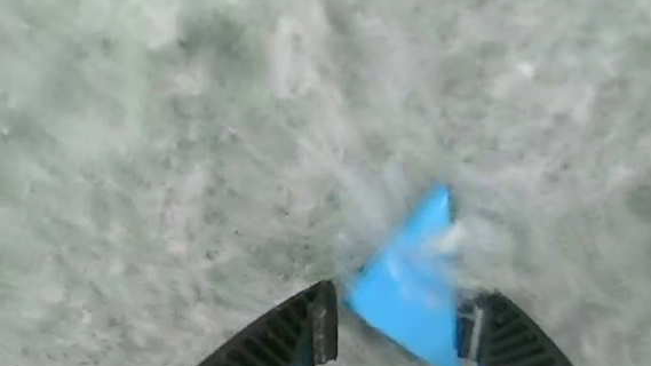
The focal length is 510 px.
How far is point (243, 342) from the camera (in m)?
0.10
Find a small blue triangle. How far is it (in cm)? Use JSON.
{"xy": [403, 294], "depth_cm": 11.6}
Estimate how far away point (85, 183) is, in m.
0.12
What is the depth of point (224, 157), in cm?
11.0
